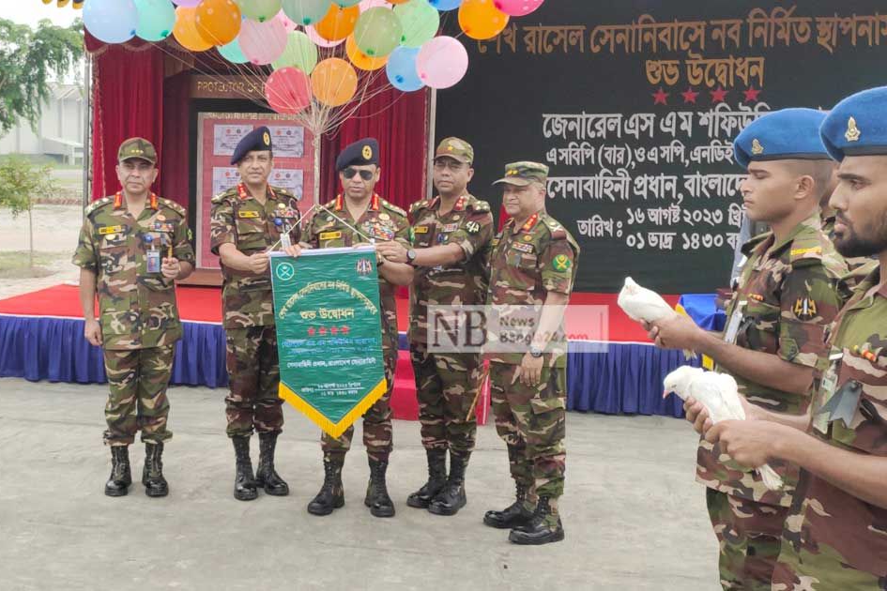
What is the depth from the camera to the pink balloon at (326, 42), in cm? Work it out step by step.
Opposite edges: (304, 28), (342, 42)
Physical size across the line of sight ≈ 28.9 cm
Apparent size = √((342 − 304)² + (42 − 28)²) = 40 px
Focal length ≈ 950 px
Distance = focal length × physical size / apparent size = 950 × 28.9 / 40 = 686.4 cm
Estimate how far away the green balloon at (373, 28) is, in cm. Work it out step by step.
Opposite edges: (376, 7), (376, 57)
Physical size across the line of sight ≈ 32.2 cm
Apparent size = 57 − 7 = 50 px
Distance = focal length × physical size / apparent size = 950 × 32.2 / 50 = 611.8 cm
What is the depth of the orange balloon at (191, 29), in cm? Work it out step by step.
Opposite edges: (179, 7), (200, 52)
Physical size across the line of sight ≈ 32.3 cm
Apparent size = √((200 − 179)² + (52 − 7)²) = 50 px
Distance = focal length × physical size / apparent size = 950 × 32.3 / 50 = 613.7 cm
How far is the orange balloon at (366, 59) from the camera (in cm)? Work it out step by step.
Opposite edges: (344, 43), (385, 64)
Physical size across the line of sight ≈ 31.9 cm
Apparent size = √((385 − 344)² + (64 − 43)²) = 46 px
Distance = focal length × physical size / apparent size = 950 × 31.9 / 46 = 658.8 cm
